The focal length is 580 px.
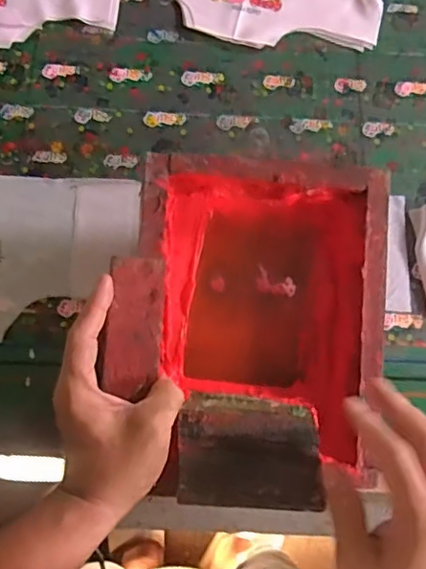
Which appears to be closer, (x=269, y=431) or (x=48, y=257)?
(x=269, y=431)

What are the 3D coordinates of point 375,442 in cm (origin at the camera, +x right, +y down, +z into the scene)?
(10.8, 10.5, 40.7)

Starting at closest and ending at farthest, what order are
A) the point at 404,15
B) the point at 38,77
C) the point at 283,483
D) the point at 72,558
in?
the point at 72,558
the point at 283,483
the point at 38,77
the point at 404,15

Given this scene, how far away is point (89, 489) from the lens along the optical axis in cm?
40.9

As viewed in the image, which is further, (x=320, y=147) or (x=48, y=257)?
(x=320, y=147)

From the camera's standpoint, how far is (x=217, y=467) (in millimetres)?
453

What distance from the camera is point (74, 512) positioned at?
0.406 metres

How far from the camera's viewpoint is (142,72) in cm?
60.7

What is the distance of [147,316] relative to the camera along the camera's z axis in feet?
1.456

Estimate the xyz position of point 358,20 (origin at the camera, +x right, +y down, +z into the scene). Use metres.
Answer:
(0.162, -0.295, 0.644)

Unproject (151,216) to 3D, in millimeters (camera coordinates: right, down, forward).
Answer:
(-51, -57, 473)

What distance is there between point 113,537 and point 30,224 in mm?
966

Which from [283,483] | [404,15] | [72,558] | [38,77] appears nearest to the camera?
[72,558]

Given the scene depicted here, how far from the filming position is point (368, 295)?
19.73 inches

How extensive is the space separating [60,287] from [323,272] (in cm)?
24.4

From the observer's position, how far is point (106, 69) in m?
0.601

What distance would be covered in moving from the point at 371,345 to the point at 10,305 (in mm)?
325

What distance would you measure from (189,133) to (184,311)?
0.196 metres

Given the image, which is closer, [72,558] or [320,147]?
[72,558]

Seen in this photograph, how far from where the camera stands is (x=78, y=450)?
0.412 meters

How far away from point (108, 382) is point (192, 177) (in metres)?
0.180

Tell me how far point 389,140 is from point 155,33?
27.7 centimetres

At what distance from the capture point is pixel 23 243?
0.545m
